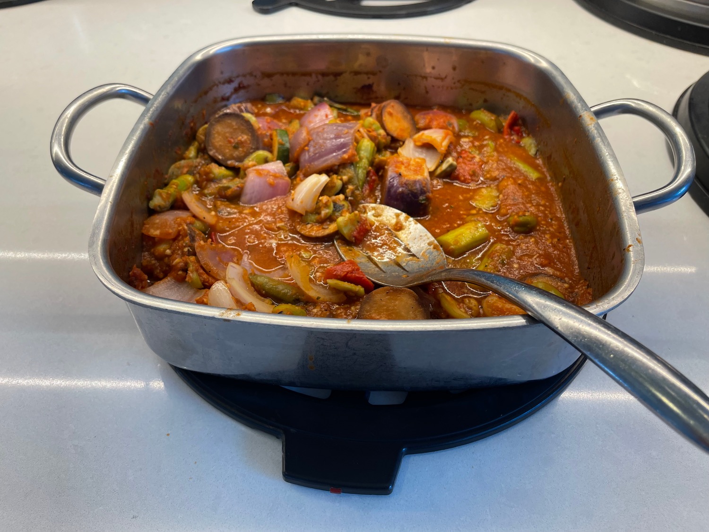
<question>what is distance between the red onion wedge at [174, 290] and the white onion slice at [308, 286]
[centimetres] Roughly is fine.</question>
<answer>Close to 7 centimetres.</answer>
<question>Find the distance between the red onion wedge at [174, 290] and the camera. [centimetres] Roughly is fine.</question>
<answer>It's about 34 centimetres away.</answer>
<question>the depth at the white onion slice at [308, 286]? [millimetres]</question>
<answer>The depth is 347 millimetres.</answer>
